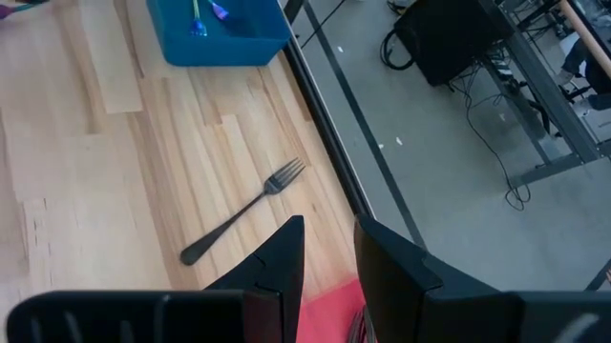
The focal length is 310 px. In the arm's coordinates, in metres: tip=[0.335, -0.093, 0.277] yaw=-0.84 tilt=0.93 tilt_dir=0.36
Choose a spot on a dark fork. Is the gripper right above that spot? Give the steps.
Dark fork: pixel (287, 172)
Where the gripper would land: (197, 300)
Error right in the image ≈ 0.101 m
Error up in the image ≈ 0.179 m
Image right, in the arm's axes = (cos(yaw), sin(yaw)) = (cos(-0.84), sin(-0.84)) = (0.667, -0.745)
Image up, in the arm's axes = (-sin(yaw), cos(yaw)) = (0.745, 0.667)
Move = error right × image right + error up × image up = 0.101 × (0.667, -0.745) + 0.179 × (0.745, 0.667) = (0.201, 0.044) m
Target = tip + move = (0.335, -0.093) + (0.201, 0.044) = (0.536, -0.049) m
Distance to move = √(0.201² + 0.044²) = 0.206 m
Lined up (within 0.02 m)? 0.206 ≥ 0.02, so no
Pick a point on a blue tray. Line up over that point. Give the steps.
Blue tray: pixel (244, 39)
Where the gripper would land: (197, 300)
Error right in the image ≈ 0.000 m
Error up in the image ≈ 0.334 m
Image right, in the arm's axes = (cos(yaw), sin(yaw)) = (cos(-0.84), sin(-0.84)) = (0.667, -0.745)
Image up, in the arm's axes = (-sin(yaw), cos(yaw)) = (0.745, 0.667)
Move = error right × image right + error up × image up = 0.000 × (0.667, -0.745) + 0.334 × (0.745, 0.667) = (0.249, 0.223) m
Target = tip + move = (0.335, -0.093) + (0.249, 0.223) = (0.584, 0.130) m
Distance to move = √(0.249² + 0.223²) = 0.334 m
Lined up before moving (within 0.02 m)? 0.334 ≥ 0.02, so no
